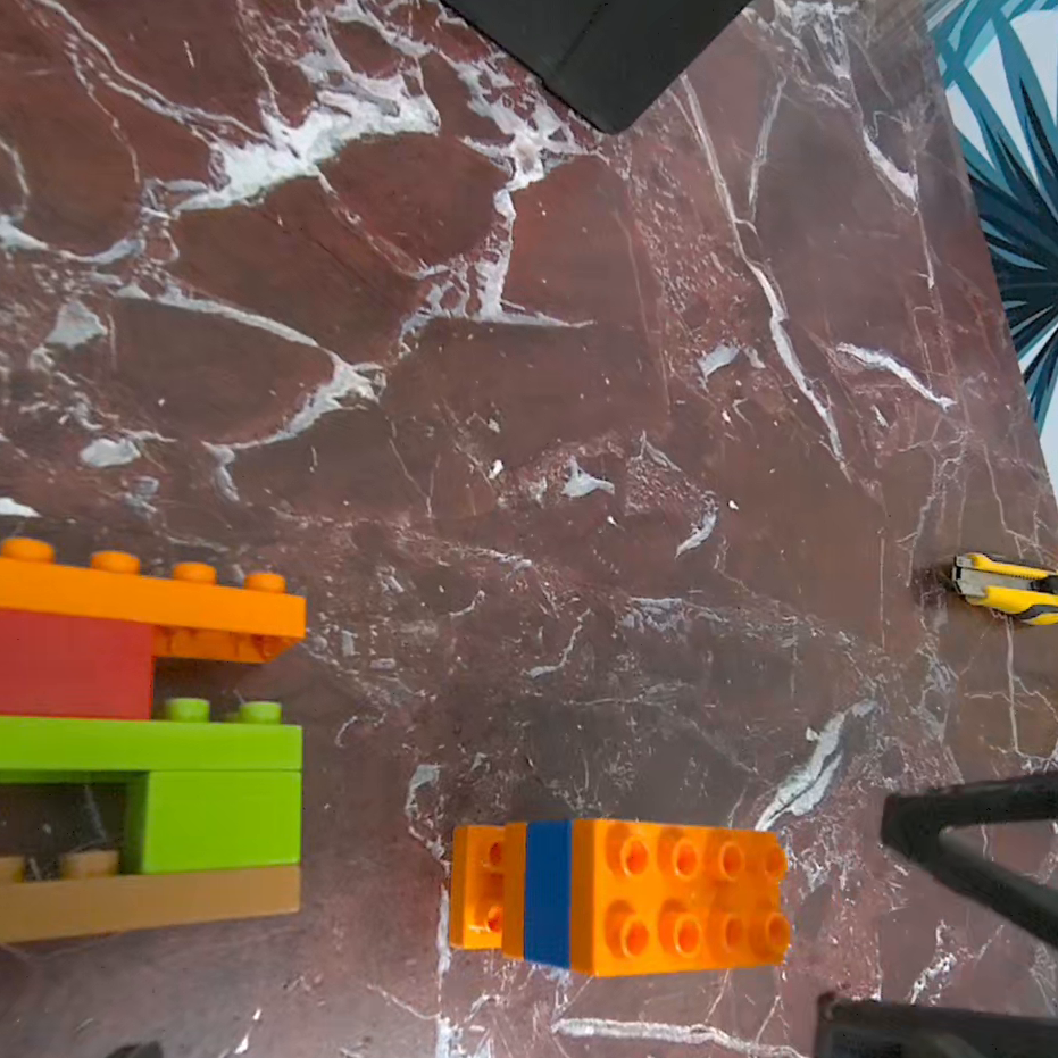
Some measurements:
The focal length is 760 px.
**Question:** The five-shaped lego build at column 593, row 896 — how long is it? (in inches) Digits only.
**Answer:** 3.5

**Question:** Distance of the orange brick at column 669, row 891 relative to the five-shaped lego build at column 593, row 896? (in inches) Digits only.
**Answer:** 0.9

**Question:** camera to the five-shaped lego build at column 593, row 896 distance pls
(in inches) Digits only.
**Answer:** 6.7

